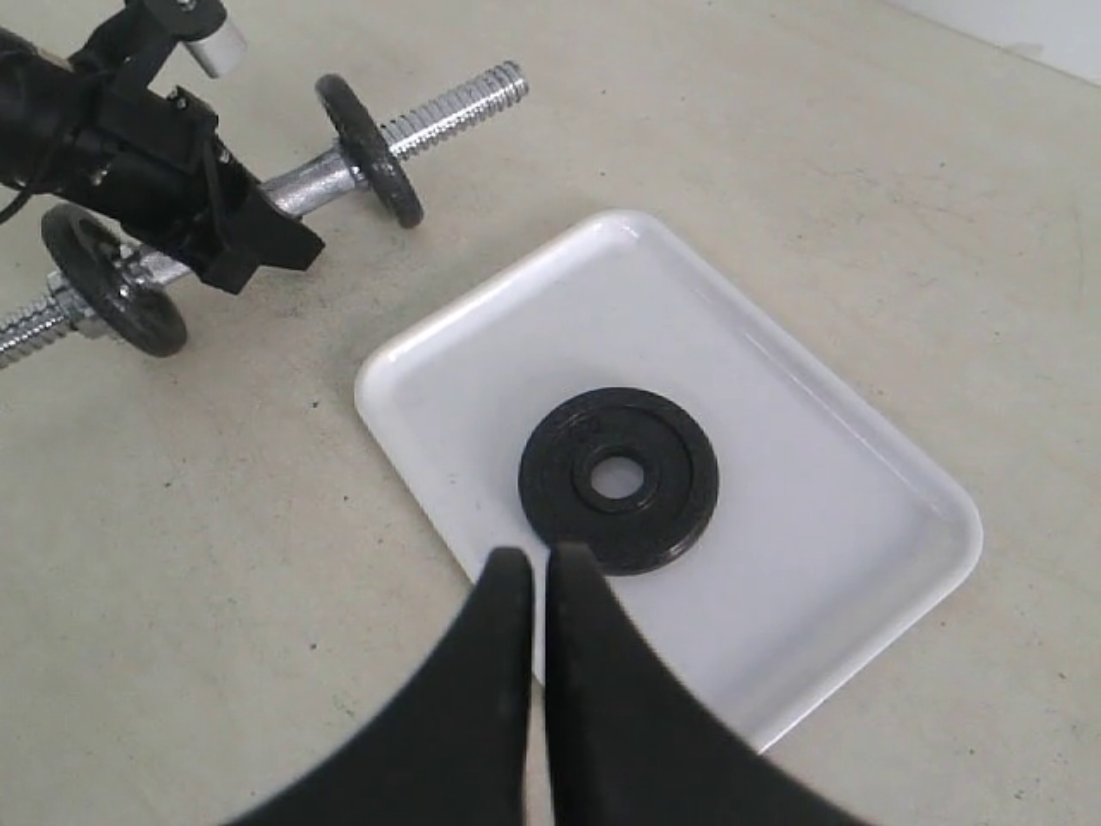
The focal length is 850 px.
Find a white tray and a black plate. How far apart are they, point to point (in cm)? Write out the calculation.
White tray: at (811, 515), depth ≈ 38.2 cm
Black plate: at (558, 474), depth ≈ 39.2 cm
Difference in the image plane ≈ 11.5 cm
Depth difference = 39.2 - 38.2 = 1.0 cm
Straight-line distance = √(difference in the image plane² + depth difference²) = √(11.5² + 1.0²) = 11.5 cm
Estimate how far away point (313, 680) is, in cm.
36.5
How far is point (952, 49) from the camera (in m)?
0.543
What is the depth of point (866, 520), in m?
0.378
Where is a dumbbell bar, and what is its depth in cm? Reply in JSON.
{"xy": [448, 105], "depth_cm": 44.8}
